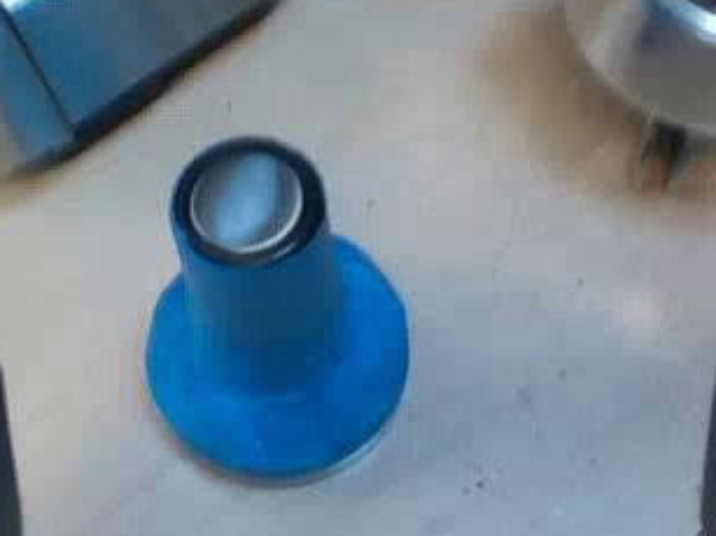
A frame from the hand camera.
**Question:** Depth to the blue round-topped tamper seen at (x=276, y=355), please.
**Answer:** ~24.2 cm

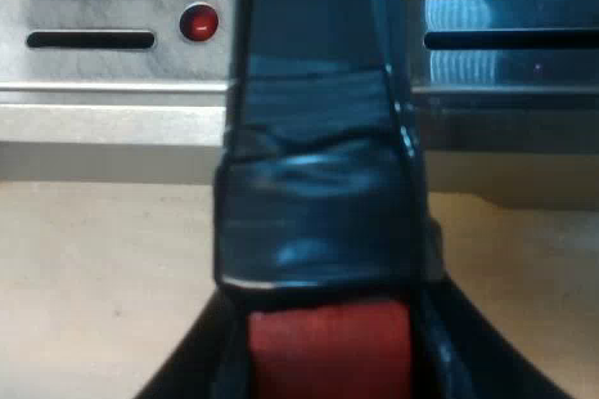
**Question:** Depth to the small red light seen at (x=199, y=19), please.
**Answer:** ~21.6 cm

